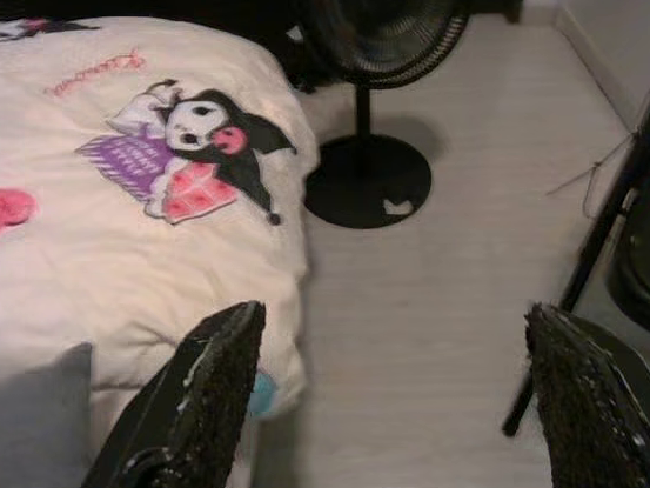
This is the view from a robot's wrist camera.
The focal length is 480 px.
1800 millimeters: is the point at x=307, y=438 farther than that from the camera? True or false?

false

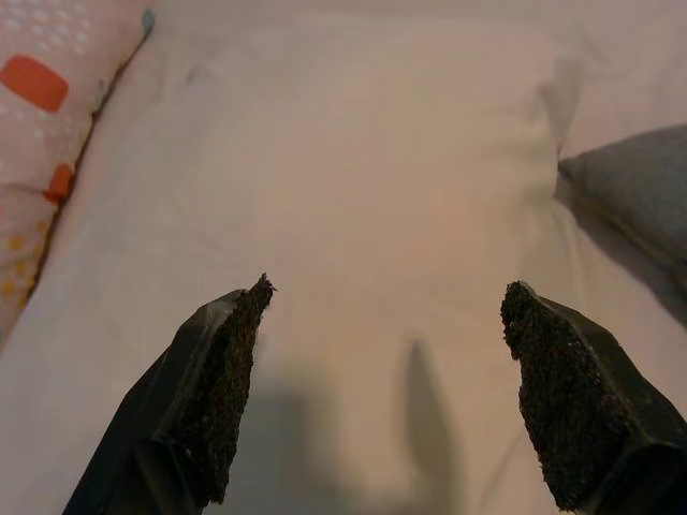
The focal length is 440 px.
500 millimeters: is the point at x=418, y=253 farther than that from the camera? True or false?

false

